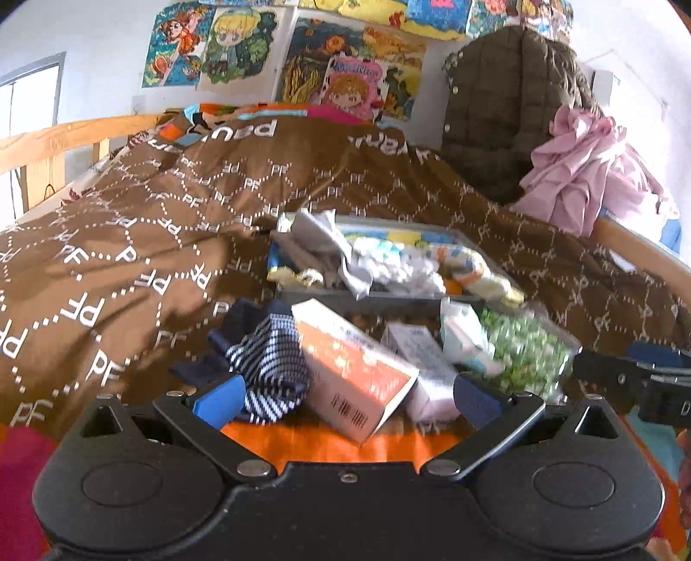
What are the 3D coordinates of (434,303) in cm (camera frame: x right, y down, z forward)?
(10.3, 0.8, 38.6)

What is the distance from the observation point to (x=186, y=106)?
3.110 ft

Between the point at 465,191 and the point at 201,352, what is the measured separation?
60.9 cm

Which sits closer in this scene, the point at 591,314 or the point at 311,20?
the point at 591,314

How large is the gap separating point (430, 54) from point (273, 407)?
1350 millimetres

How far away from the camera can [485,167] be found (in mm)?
812

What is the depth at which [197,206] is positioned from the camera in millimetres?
467

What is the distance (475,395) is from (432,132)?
1298mm

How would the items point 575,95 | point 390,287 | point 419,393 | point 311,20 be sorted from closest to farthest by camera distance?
1. point 419,393
2. point 390,287
3. point 575,95
4. point 311,20

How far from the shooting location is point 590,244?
49.9 centimetres

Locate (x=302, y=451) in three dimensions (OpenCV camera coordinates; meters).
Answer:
(-0.032, 0.105, 0.201)

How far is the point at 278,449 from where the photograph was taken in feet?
0.640

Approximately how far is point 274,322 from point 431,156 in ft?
2.218

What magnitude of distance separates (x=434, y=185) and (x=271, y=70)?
790 millimetres

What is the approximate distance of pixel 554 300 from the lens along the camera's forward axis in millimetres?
420

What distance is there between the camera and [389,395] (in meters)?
0.231

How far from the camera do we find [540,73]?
0.628 m

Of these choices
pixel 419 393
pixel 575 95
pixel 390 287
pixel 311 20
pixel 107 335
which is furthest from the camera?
pixel 311 20

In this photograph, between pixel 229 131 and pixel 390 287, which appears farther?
pixel 229 131

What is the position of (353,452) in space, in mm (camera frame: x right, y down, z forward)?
(3, 113, 215)

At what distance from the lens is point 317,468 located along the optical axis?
6.1cm

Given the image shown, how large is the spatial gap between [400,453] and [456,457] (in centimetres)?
19.0
